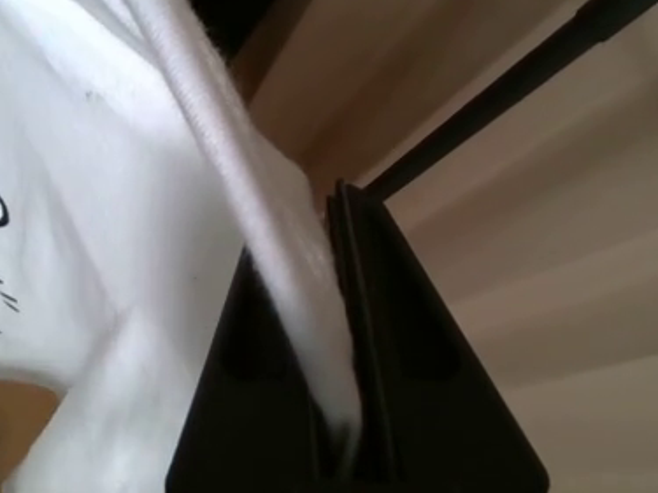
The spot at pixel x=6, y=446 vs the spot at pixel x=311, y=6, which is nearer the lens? The spot at pixel x=311, y=6
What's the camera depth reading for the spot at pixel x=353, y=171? 852mm
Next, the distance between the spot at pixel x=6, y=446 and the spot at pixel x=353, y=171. 811mm
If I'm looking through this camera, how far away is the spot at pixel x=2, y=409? 1019mm
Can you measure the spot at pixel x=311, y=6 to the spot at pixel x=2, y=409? 906mm
